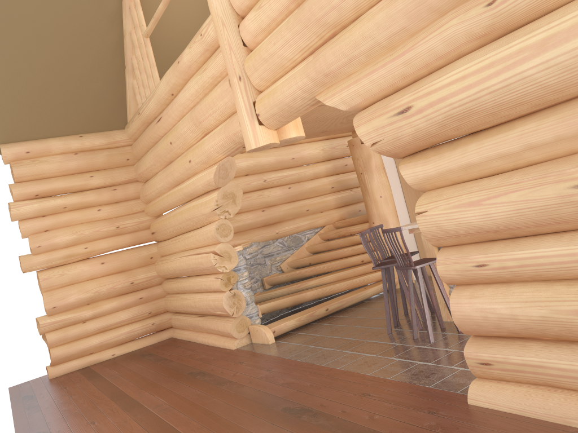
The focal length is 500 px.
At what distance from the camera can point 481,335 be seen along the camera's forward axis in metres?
3.82

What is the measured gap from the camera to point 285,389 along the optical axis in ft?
16.9

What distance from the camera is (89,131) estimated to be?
9970 mm

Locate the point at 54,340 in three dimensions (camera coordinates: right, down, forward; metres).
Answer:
(-4.29, 2.28, 9.17)

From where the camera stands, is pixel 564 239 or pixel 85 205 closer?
pixel 564 239

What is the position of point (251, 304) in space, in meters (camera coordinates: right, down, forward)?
(-0.59, 1.39, 7.93)

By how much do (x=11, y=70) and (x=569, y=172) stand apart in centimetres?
892

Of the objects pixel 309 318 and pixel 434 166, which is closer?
pixel 434 166

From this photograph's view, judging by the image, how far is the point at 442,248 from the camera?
12.9 ft

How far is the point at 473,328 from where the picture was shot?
3.70 m

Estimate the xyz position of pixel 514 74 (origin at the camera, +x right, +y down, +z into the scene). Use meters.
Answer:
(1.33, -0.84, 2.96)

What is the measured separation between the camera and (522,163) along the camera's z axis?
3.25m

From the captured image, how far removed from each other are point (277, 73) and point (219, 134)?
1.56m

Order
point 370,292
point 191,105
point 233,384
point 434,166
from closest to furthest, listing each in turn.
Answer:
point 434,166
point 233,384
point 191,105
point 370,292

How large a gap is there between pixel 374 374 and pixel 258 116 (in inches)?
119

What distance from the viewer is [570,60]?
2700 millimetres

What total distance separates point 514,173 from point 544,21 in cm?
92

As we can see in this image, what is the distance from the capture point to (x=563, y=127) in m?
2.94

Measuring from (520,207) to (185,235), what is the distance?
6.61 meters

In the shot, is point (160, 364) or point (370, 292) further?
point (370, 292)

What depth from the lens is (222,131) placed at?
6510mm

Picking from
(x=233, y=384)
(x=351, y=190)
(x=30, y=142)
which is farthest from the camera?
(x=351, y=190)

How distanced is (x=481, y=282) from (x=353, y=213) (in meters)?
7.01
